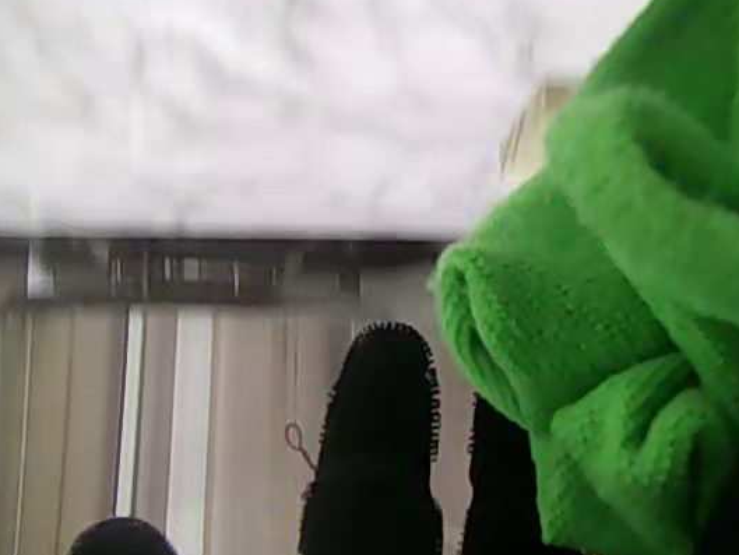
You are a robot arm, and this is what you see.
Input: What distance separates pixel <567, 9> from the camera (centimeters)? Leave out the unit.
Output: 22.2
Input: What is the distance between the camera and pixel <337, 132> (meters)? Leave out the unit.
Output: 0.334
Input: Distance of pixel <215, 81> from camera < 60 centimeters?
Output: yes
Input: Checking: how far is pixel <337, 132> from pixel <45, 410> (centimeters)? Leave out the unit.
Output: 30.9
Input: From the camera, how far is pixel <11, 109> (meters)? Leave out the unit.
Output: 0.316
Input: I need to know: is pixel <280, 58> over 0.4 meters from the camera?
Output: no
